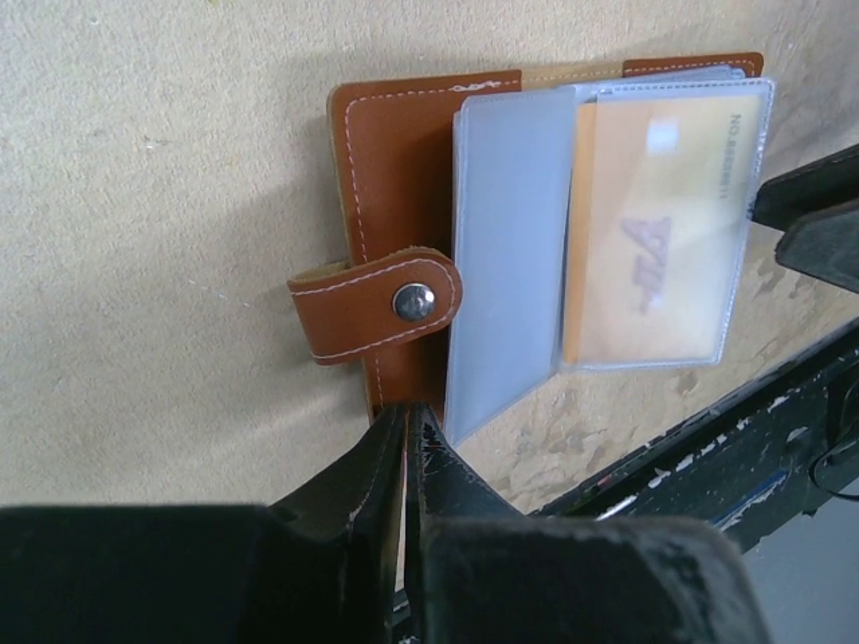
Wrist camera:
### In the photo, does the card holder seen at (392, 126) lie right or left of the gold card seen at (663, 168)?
Left

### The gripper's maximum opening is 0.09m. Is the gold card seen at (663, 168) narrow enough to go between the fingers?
Yes

